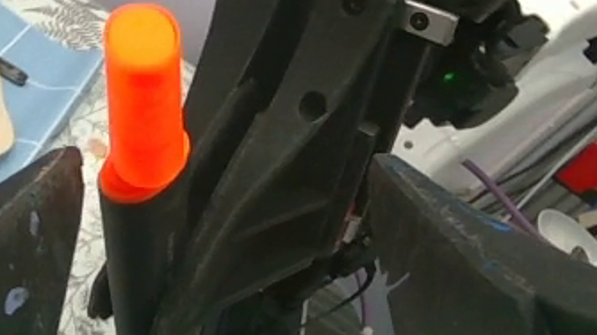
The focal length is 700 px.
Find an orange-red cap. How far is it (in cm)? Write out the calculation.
Position in the image: (143, 31)
Edges: (110, 99), (181, 96)
Size in the image = √((181 − 110)² + (99 − 96)²) = 71 px
Physical size ≈ 1.5 cm
Distance from the camera = focal length × physical size ÷ size in the image = 700 × 1.5 ÷ 71 = 14.8 cm
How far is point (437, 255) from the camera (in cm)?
9.9
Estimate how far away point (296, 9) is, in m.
0.223
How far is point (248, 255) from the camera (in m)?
0.211
